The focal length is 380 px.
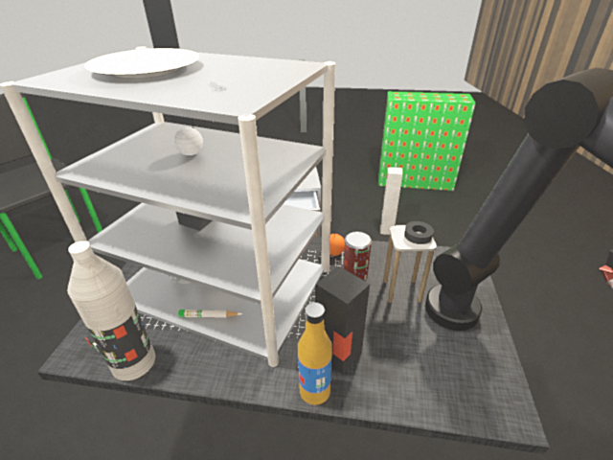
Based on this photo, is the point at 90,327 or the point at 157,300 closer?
the point at 90,327

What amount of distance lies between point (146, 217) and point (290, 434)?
976 mm

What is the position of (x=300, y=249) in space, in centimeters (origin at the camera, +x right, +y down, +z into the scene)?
(-1.3, 4.2, 80.2)

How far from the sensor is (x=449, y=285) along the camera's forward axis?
2.622ft

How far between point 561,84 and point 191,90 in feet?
1.720

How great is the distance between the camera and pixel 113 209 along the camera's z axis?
2.644m

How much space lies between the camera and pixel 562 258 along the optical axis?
2158 millimetres

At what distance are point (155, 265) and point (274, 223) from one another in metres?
0.273

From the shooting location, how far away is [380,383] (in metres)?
0.747

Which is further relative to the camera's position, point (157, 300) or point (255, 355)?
point (157, 300)

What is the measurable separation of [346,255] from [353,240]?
44 mm

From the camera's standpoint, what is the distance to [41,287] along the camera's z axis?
202.2 centimetres

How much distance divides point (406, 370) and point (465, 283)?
215 millimetres

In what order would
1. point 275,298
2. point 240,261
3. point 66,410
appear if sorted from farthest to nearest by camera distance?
1. point 66,410
2. point 275,298
3. point 240,261

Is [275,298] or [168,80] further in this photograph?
[275,298]

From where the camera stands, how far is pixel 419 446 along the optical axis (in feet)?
4.422

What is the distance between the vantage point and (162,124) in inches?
36.99

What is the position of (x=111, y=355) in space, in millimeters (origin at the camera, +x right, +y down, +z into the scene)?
(-368, 236, 710)

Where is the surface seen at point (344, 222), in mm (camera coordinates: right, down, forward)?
(249, -47, 2472)

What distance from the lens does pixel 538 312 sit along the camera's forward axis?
1835 mm

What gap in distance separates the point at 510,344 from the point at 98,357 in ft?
2.920

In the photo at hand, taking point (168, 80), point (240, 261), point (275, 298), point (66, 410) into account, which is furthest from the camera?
point (66, 410)

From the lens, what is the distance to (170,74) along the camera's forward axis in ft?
2.169
